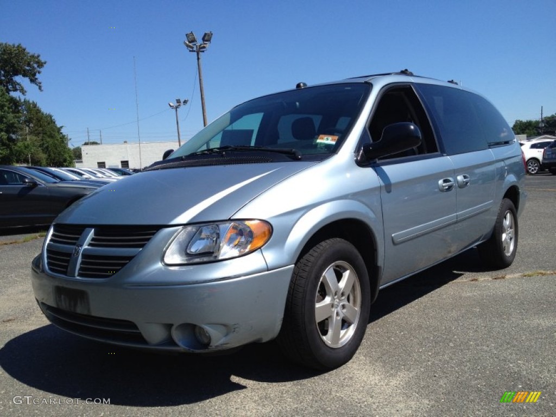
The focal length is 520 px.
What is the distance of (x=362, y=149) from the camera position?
10.8 ft

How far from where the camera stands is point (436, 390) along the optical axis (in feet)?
8.73

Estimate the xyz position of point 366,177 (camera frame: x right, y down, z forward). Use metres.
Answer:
(0.56, -0.19, 3.24)

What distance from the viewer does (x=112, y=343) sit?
8.63 feet

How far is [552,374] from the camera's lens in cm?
279

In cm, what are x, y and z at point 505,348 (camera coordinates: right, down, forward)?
(140, 86, 317)

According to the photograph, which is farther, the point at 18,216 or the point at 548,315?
the point at 18,216

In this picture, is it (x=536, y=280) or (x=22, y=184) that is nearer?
(x=536, y=280)

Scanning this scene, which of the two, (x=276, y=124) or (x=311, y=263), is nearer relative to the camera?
(x=311, y=263)

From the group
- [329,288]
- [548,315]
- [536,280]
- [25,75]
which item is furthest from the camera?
[25,75]

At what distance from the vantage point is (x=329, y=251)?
284 cm

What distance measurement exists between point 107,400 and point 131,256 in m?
0.79

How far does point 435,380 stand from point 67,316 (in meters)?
2.03

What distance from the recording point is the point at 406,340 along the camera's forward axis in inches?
133

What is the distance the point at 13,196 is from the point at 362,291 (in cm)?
907

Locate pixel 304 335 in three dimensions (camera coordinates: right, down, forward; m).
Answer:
(0.14, 0.66, 2.68)

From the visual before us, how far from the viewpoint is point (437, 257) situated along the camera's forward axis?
4.03 m

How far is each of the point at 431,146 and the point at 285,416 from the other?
2.49 metres

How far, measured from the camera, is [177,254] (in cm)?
247

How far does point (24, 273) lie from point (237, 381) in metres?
4.05

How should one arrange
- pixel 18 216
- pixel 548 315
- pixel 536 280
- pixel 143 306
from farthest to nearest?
pixel 18 216
pixel 536 280
pixel 548 315
pixel 143 306

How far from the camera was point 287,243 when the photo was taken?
2.62 m

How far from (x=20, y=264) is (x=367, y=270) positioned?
4947 millimetres
